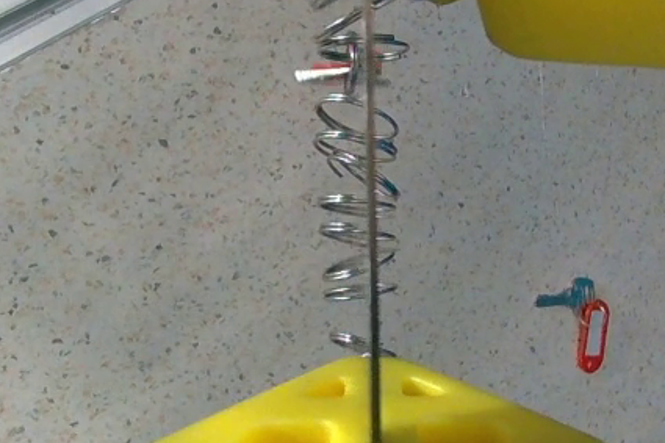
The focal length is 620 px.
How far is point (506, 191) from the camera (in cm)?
38.6
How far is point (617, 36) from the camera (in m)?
0.068
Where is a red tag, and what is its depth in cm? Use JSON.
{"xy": [593, 320], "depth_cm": 40.8}
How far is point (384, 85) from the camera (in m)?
0.351
